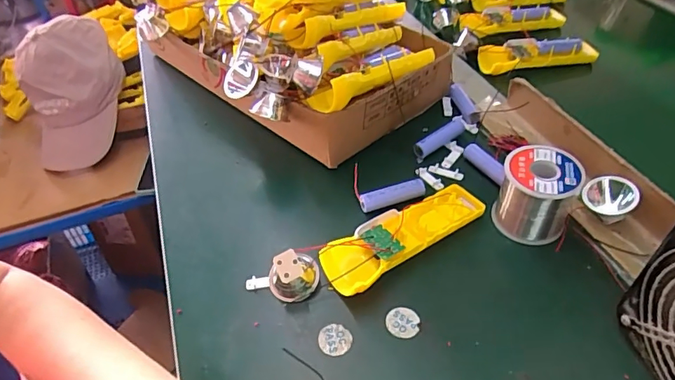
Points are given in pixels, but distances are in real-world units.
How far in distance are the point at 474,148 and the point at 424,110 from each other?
107 mm

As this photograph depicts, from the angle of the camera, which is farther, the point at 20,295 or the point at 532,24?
the point at 532,24

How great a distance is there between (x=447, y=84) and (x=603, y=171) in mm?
218

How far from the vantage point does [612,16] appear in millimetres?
882

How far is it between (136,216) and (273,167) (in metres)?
0.780

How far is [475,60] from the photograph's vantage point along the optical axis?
67.4 cm

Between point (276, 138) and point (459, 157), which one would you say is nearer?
point (459, 157)

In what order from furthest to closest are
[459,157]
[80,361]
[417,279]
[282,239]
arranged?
[459,157] → [282,239] → [417,279] → [80,361]

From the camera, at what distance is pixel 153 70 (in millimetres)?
734

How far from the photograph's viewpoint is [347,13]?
549mm

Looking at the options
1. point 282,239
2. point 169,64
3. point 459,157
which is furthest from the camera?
point 169,64

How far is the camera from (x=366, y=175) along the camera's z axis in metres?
0.546

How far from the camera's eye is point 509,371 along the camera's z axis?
1.150 ft

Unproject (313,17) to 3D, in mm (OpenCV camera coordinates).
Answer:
(-26, -188, 518)

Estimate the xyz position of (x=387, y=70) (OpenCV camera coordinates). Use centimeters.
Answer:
(5.3, -12.7, 50.2)

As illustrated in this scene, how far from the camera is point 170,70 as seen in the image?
0.716 meters

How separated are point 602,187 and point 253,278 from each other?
1.088 ft

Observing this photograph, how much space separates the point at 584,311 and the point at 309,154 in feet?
1.019

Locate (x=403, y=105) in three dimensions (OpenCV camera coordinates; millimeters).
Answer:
(75, -97, 542)

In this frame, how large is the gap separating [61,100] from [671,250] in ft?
2.780

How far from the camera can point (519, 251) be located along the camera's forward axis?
43.1 centimetres

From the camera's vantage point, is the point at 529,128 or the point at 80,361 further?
the point at 529,128

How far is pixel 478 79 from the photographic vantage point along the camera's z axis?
63.4 centimetres
